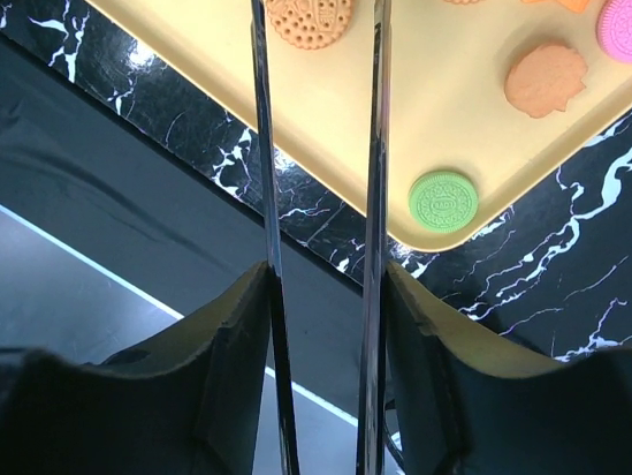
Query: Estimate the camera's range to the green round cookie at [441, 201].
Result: ~29.8 cm
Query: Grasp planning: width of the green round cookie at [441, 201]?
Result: ~4.5 cm
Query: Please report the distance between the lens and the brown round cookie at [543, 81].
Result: ~24.7 cm
